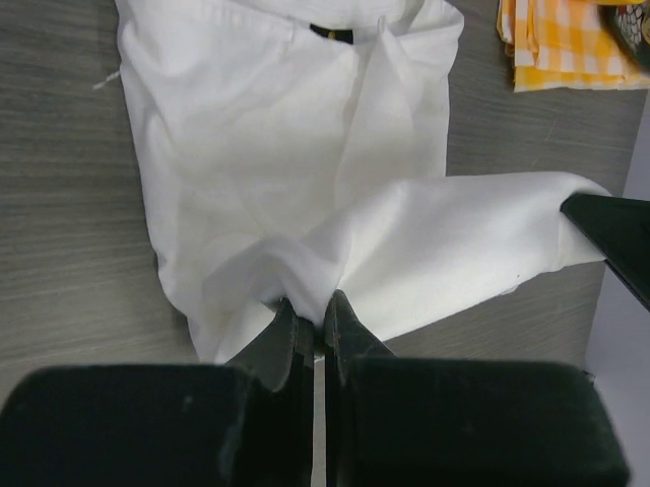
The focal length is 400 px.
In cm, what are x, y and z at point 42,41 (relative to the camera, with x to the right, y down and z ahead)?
(-13.2, -9.5, 18.4)

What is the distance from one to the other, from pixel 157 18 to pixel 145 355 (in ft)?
0.62

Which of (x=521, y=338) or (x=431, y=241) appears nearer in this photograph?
(x=431, y=241)

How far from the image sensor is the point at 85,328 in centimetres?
22.1

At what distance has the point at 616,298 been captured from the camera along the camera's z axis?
62.1 centimetres

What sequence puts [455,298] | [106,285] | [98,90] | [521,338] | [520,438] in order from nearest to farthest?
[520,438], [455,298], [98,90], [106,285], [521,338]

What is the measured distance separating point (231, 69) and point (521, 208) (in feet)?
0.57

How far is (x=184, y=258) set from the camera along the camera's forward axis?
0.24m

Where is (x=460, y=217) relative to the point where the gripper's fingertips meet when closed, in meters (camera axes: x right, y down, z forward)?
(0.066, -0.031, 0.036)

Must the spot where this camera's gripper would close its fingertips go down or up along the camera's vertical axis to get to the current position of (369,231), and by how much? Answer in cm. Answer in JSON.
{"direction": "up", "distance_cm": 2.4}

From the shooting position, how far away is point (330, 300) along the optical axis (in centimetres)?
12.5

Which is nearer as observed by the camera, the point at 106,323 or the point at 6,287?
the point at 6,287

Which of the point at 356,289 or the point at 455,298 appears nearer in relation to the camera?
the point at 356,289

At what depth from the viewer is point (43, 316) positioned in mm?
208

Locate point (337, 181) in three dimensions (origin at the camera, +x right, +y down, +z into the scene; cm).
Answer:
(0.8, -4.5, 27.8)

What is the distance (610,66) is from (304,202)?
0.41 m

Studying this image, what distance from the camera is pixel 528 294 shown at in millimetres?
494

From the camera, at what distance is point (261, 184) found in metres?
0.25

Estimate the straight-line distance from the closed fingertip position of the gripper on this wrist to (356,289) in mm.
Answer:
18

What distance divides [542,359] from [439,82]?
0.44 m

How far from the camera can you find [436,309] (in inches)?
6.87

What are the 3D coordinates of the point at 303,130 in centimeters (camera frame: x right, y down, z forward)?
(-1.5, -7.4, 25.7)

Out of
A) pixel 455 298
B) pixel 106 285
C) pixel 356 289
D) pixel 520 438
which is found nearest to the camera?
pixel 520 438

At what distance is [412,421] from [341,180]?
25.5 cm

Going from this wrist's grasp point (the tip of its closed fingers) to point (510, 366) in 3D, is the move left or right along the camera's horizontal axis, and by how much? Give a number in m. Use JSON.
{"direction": "right", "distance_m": 0.019}

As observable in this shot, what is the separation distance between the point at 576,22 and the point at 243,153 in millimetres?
384

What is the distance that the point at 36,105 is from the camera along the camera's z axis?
18.8 cm
